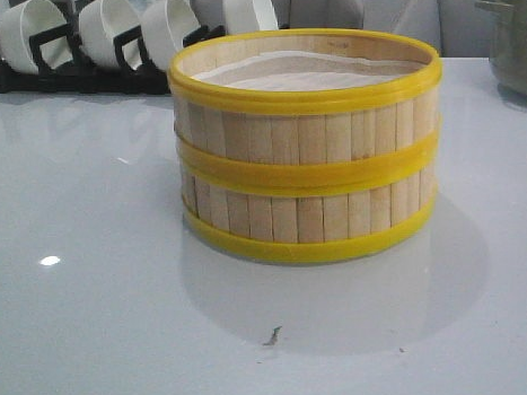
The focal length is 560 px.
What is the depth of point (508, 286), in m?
0.383
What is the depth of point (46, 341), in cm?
33.5
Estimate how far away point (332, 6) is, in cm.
149.6
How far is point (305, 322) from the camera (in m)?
0.351
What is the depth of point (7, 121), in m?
0.686
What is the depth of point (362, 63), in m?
0.547
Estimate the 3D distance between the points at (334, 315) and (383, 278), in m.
0.052
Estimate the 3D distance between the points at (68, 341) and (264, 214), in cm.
14.2
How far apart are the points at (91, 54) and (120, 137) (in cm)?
20.0
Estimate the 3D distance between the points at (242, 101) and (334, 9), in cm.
118.4
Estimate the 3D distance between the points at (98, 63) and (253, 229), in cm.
50.4
